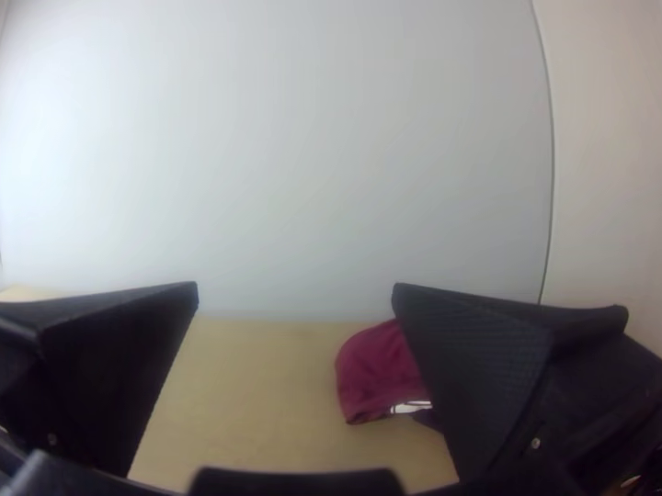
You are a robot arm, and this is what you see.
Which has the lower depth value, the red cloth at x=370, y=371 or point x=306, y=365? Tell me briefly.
The red cloth at x=370, y=371 is closer.
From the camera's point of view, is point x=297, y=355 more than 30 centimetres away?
yes
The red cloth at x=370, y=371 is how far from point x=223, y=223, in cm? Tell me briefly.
It's about 46.2 centimetres.
